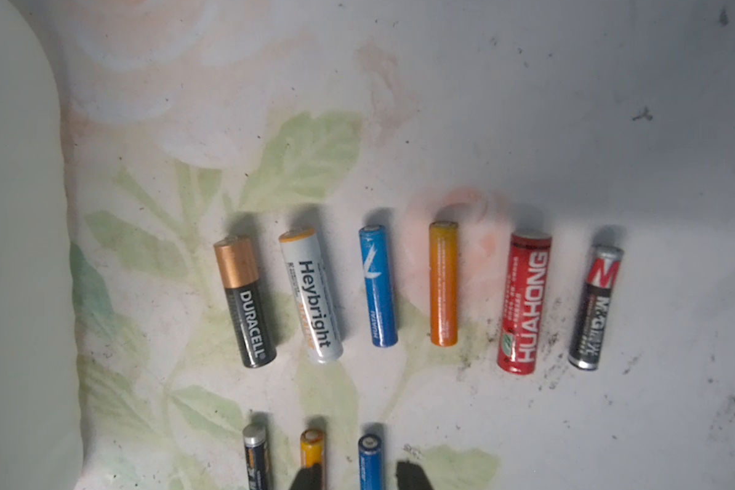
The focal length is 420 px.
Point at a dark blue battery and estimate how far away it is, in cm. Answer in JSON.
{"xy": [373, 241], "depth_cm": 14.9}
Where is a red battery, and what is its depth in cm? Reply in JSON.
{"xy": [530, 249], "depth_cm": 14.0}
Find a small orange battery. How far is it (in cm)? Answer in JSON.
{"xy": [444, 231], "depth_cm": 14.5}
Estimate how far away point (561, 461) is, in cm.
17.2
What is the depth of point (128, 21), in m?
0.150
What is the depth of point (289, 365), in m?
0.177
